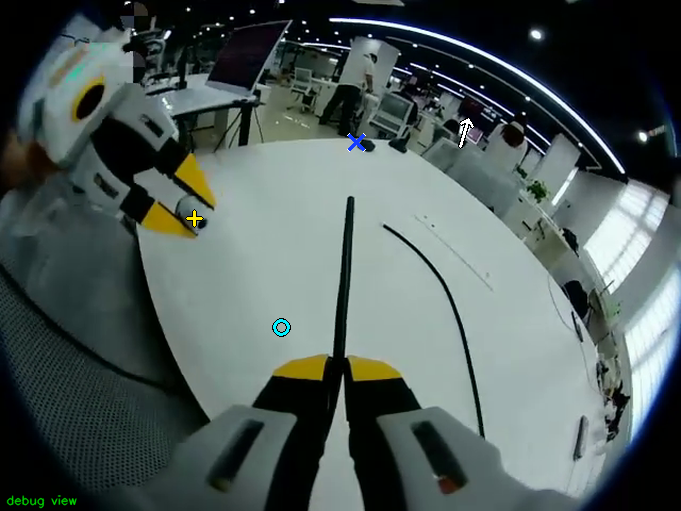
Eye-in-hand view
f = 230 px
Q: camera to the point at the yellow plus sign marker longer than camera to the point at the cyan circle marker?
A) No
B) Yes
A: A)
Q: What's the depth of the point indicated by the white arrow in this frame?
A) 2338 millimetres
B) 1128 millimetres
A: A)
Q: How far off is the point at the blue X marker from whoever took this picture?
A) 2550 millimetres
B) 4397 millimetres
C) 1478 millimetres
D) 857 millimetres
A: D)
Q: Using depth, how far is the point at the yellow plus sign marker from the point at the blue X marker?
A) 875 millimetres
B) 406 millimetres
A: A)
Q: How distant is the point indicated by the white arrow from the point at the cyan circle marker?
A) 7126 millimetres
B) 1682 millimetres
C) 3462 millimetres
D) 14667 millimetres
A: C)
